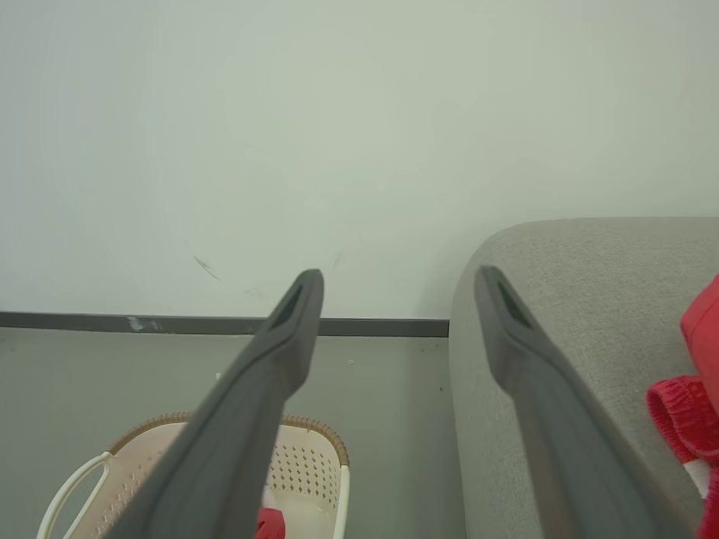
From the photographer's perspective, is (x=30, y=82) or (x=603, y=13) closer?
(x=603, y=13)

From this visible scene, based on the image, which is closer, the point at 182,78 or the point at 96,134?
the point at 182,78

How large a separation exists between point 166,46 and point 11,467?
0.68 m

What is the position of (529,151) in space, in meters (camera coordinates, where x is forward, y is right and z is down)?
(0.526, 0.240, -0.166)

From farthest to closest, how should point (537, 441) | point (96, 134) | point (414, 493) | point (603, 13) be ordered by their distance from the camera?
point (96, 134) > point (414, 493) > point (603, 13) > point (537, 441)

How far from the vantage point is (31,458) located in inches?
24.21

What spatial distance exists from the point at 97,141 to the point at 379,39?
0.46 metres

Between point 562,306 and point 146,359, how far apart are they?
2.503 ft

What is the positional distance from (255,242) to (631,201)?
1.968ft

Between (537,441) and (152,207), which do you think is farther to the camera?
(152,207)

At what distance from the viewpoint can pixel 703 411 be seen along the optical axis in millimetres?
184

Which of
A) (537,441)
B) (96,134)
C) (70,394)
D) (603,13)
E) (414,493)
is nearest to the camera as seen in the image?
(537,441)

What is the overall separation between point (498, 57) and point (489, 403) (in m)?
0.41

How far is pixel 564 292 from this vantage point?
324 millimetres

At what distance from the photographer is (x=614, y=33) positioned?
0.43 meters

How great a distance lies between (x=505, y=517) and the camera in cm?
25.5

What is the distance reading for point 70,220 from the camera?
27.57 inches

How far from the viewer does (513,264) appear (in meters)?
0.39

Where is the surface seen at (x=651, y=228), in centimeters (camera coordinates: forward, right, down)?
(38.9, 31.1, -4.4)

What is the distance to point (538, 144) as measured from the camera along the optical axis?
0.52 metres

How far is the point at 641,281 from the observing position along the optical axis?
12.27 inches

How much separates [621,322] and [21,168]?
877mm

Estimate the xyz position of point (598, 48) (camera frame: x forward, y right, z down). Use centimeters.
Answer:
(44.0, 29.0, -26.8)
